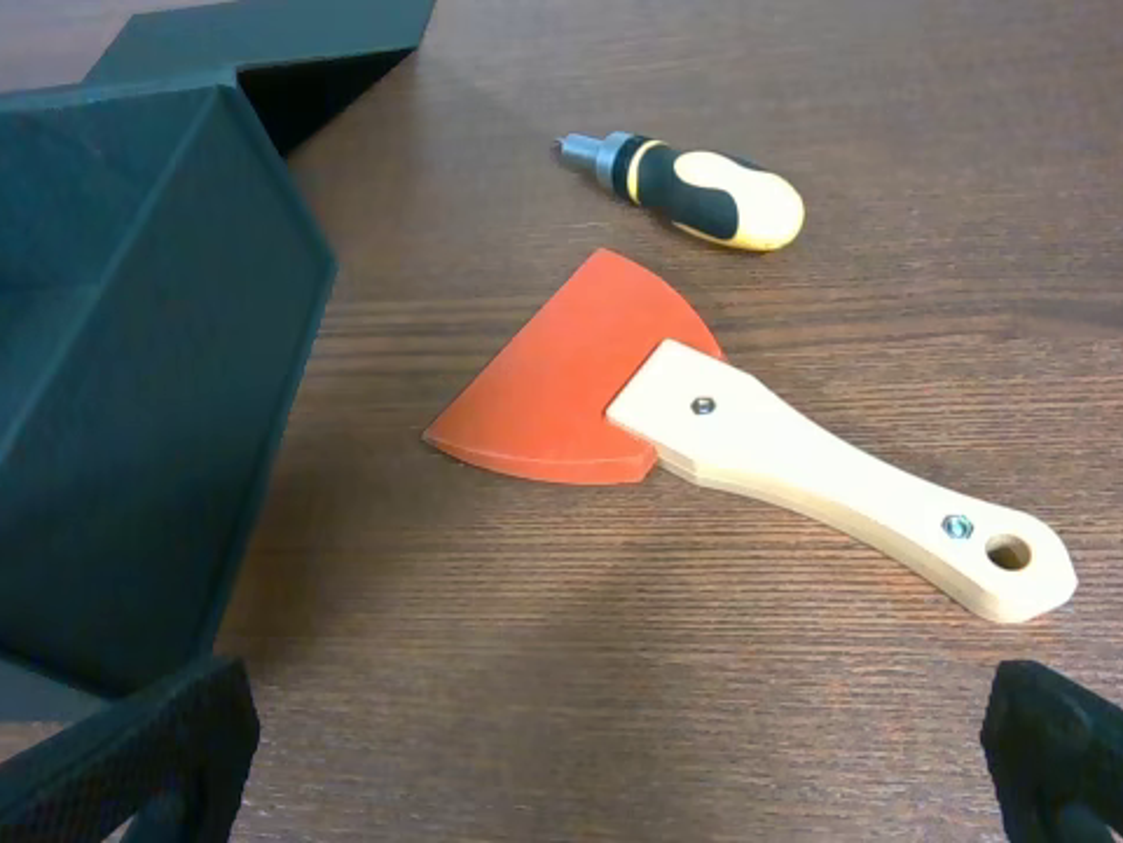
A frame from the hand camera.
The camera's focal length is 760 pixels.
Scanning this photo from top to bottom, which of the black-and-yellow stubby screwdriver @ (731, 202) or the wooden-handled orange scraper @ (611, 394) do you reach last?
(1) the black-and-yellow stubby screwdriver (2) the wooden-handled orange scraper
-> 2
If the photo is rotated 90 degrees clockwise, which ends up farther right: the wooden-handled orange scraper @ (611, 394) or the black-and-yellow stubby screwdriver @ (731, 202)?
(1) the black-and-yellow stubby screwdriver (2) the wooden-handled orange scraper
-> 1
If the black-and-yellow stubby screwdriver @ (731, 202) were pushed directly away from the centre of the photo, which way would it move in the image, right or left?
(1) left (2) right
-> 2
